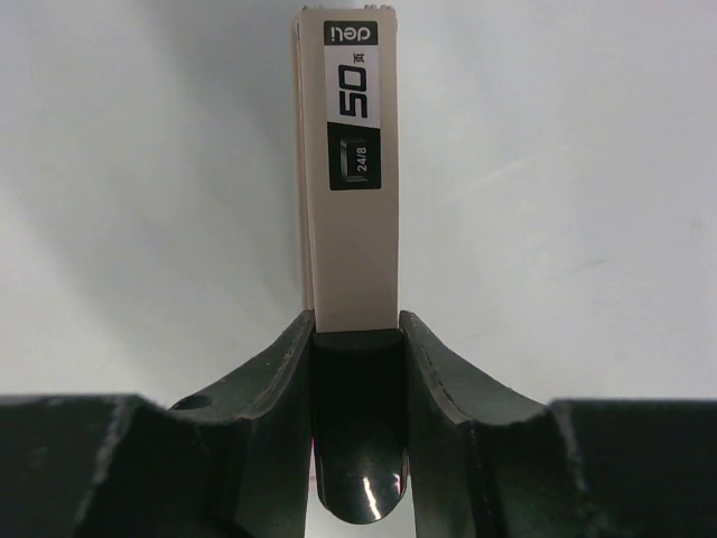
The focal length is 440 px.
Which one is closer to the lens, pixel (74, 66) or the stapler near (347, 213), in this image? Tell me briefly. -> Should be the stapler near (347, 213).
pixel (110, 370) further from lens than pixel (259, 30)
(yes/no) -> yes
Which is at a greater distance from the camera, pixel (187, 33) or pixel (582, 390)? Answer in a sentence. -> Pixel (582, 390) is more distant.
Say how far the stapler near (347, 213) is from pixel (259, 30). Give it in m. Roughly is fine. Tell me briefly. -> approx 0.10 m
